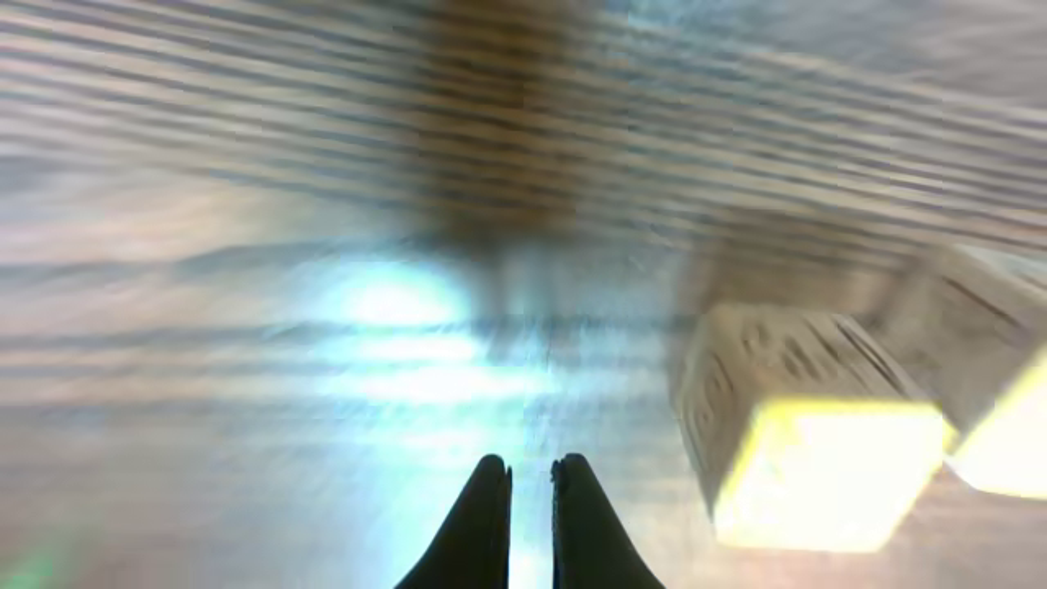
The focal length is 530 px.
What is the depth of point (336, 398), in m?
0.12
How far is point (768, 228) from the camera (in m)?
0.10
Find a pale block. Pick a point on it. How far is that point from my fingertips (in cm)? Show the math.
Where the fingertips would meet: at (519, 484), depth ≈ 9.5 cm
Pale block: at (815, 432), depth ≈ 8.2 cm
Ahead = object depth - fingertip depth = 8.2 - 9.5 = -1.3 cm
Right of the fingertips ≈ 4.6 cm
Down from the fingertips ≈ -1.3 cm
Total distance = sqrt(ahead^2 + right^2 + down^2) = sqrt((-1.3)^2 + 4.6^2 + (-1.3)^2) = 5.0 cm
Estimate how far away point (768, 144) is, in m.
0.09
